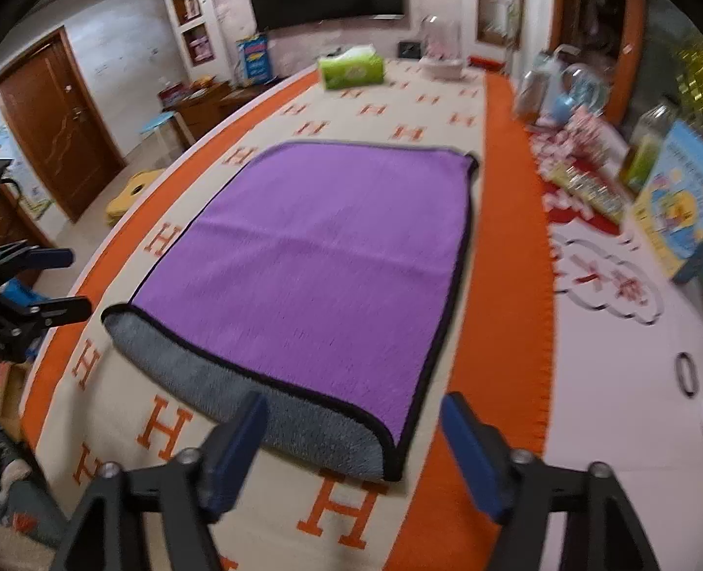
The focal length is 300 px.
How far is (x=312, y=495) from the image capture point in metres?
0.150

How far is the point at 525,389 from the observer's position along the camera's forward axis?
0.571 ft

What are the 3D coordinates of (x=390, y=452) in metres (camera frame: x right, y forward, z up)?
(0.021, 0.144, -0.090)

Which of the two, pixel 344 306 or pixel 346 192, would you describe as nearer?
pixel 344 306

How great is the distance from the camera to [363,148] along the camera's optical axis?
35.5 cm

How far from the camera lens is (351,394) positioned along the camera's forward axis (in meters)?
0.183

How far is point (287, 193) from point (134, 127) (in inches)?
145.52

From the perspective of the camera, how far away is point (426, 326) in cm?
20.6

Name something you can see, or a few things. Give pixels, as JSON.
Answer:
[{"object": "colourful book", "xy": [685, 209]}, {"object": "small black ring", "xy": [685, 373]}]

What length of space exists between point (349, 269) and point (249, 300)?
0.085 metres

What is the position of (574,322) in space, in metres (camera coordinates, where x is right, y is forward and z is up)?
(0.187, 0.198, -0.026)

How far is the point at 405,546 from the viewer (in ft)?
0.408

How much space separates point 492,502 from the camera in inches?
2.29

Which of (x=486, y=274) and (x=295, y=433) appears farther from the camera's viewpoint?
(x=486, y=274)

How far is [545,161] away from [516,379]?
0.339m

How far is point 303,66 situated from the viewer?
72.71 inches

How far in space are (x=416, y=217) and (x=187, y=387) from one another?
24.1 centimetres

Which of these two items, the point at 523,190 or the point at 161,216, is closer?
the point at 523,190
